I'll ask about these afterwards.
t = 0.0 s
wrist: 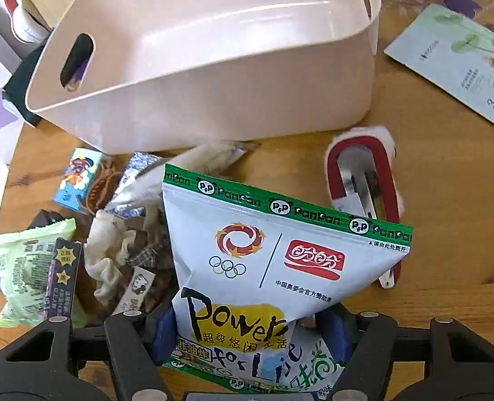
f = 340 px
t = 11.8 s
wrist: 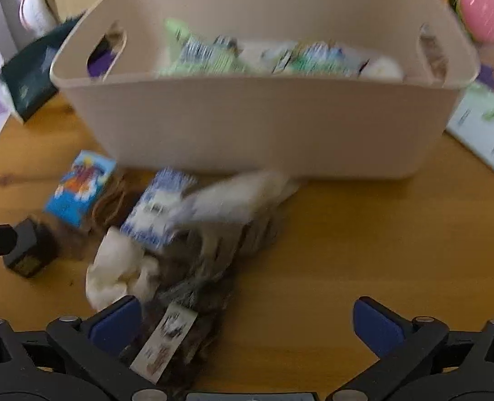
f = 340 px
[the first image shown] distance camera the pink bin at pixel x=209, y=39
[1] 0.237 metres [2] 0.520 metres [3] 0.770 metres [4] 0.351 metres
[4] 0.351 metres
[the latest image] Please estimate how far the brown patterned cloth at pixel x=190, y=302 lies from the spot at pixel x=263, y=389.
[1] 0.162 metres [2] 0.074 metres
[2] 0.074 metres
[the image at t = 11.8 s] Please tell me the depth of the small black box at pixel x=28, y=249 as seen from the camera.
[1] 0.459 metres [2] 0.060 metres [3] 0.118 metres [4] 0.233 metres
[4] 0.233 metres
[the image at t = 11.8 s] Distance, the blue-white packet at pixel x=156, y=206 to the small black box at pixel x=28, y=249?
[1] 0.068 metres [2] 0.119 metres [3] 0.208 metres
[2] 0.119 metres
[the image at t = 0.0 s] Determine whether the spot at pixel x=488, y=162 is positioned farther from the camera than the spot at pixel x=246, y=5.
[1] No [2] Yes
[1] No
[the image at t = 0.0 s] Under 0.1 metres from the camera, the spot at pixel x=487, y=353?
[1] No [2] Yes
[2] Yes
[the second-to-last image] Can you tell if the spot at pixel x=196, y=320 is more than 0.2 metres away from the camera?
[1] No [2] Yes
[1] No
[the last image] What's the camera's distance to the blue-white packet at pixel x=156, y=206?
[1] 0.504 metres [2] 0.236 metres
[2] 0.236 metres
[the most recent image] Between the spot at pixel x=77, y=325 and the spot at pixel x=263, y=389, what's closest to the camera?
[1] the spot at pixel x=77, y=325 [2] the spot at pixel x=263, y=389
[1] the spot at pixel x=77, y=325
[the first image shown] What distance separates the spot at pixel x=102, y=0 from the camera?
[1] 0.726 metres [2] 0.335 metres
[2] 0.335 metres
